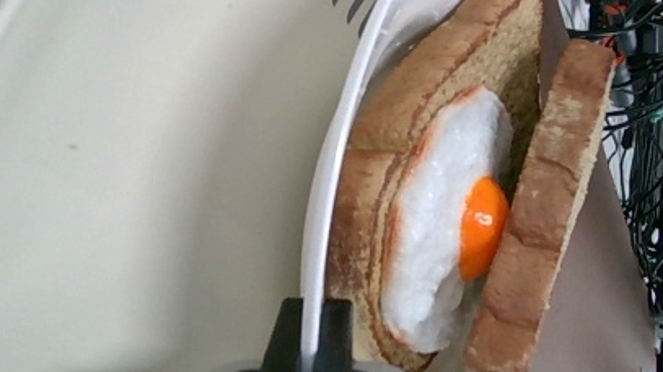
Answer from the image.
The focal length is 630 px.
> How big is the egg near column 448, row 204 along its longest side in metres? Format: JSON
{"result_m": 0.085}
